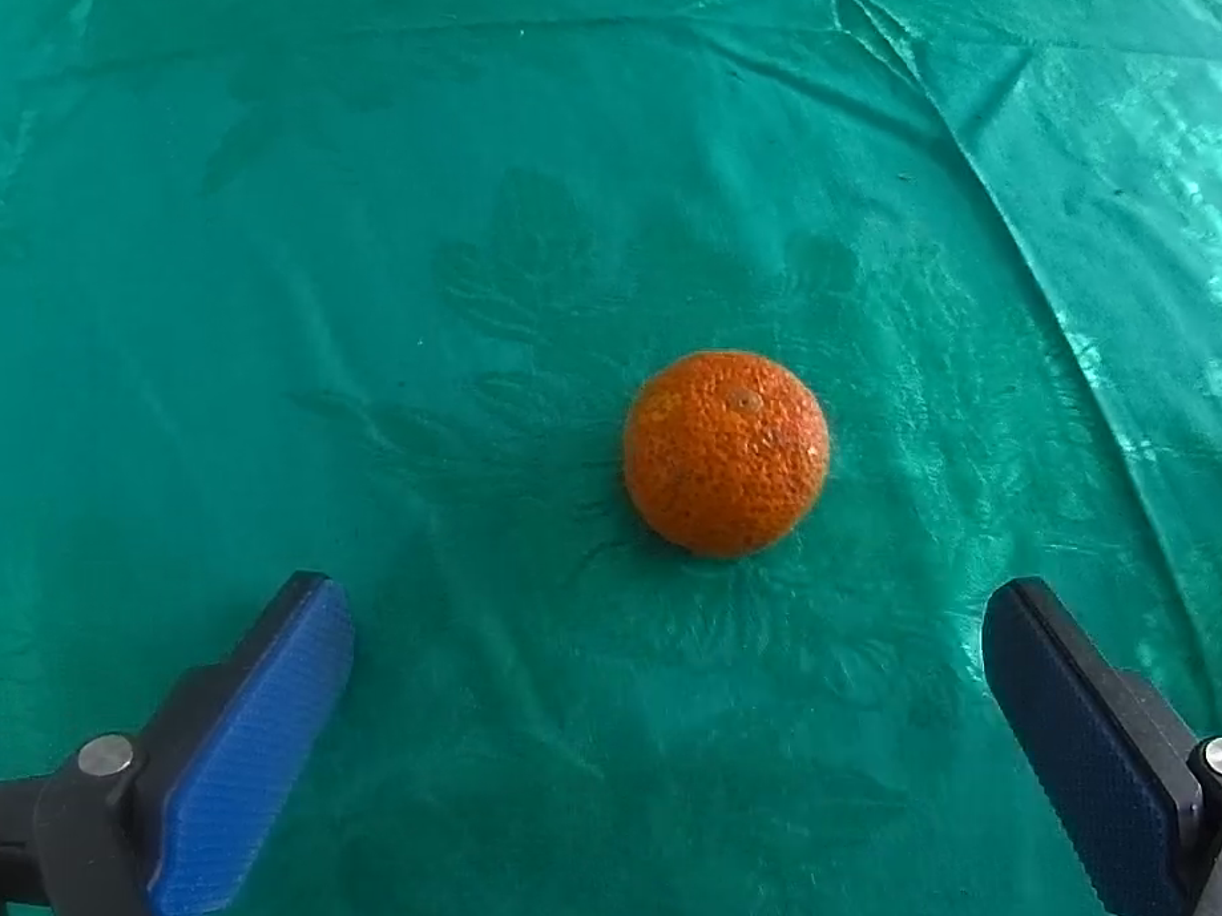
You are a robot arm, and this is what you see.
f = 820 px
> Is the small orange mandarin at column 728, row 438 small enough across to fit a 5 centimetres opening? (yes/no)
Yes.
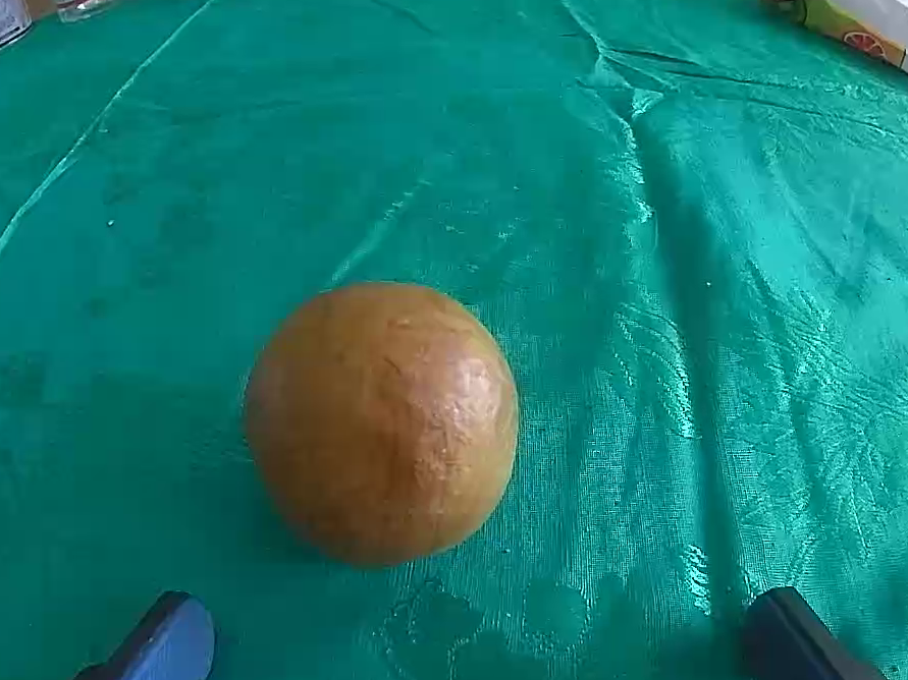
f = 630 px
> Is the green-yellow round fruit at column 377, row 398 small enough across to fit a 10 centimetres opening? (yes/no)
Yes.
